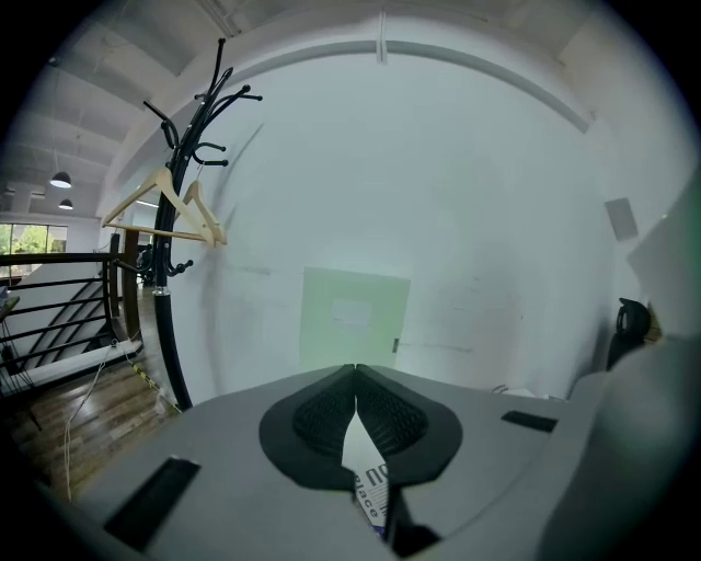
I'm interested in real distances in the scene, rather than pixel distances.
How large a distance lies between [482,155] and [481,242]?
0.300 meters

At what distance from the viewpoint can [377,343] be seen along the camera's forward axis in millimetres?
369

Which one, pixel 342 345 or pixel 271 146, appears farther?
pixel 271 146

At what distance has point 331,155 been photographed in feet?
1.432

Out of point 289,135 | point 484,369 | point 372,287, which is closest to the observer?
point 372,287

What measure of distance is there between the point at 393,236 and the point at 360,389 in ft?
1.292

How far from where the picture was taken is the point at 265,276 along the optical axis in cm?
48.5

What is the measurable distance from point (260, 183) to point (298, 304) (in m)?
0.434

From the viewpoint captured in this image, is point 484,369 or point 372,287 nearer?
point 372,287

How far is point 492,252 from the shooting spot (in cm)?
38.8

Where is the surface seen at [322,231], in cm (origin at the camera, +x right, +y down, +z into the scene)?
(-8.5, -14.2, 45.1)

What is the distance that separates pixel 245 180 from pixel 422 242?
2.085ft

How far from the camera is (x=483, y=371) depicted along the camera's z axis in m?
0.400

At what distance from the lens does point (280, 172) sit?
1.519 ft

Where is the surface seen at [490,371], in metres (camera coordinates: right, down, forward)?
(0.435, 0.285, 0.397)

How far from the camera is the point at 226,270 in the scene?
0.512m

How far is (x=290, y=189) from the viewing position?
1.510 feet

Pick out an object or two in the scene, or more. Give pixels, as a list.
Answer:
- black coat stand [167,216]
- book [364,474]
